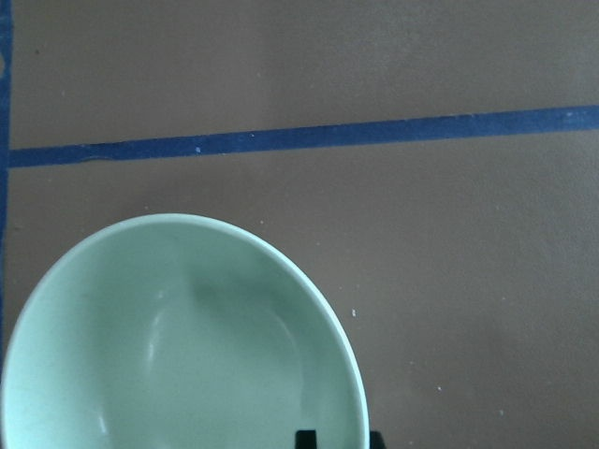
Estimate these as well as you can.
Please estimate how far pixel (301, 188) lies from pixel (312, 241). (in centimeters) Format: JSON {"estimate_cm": 2.5}
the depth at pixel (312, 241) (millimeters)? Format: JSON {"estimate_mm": 196}
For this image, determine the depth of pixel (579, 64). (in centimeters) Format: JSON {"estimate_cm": 18.0}
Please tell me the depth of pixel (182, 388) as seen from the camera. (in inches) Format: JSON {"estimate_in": 7.8}
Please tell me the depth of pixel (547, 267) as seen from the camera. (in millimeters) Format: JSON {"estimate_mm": 177}
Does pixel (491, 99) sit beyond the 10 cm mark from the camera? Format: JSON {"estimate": true}
